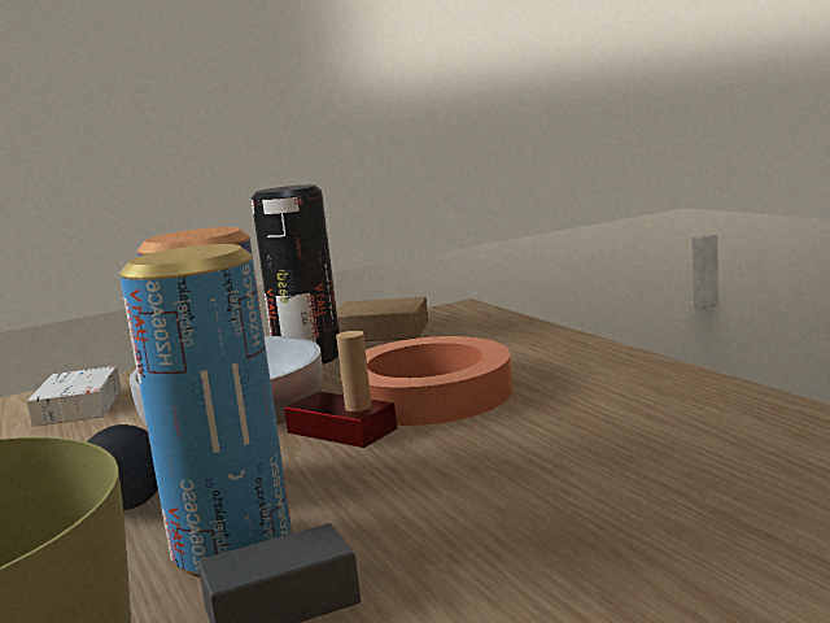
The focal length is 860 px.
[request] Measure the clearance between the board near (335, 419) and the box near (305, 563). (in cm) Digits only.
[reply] 13.1
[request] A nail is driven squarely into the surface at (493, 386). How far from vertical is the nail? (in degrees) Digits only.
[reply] 90
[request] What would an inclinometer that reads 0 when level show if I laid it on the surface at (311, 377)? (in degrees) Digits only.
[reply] 86
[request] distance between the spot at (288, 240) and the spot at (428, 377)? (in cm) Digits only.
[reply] 17.2
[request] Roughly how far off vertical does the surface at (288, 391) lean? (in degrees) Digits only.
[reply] 5
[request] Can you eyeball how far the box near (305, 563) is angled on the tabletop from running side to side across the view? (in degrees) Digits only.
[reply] 23
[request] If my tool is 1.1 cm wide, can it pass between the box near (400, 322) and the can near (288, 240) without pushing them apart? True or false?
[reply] true
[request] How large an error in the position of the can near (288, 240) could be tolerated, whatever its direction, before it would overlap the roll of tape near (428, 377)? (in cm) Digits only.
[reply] 6.4
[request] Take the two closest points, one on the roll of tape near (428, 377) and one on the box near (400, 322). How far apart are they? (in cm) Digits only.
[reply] 8.7
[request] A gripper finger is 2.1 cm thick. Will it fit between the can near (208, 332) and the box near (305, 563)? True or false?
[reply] false
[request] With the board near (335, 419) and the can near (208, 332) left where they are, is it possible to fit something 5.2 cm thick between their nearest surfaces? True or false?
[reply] true
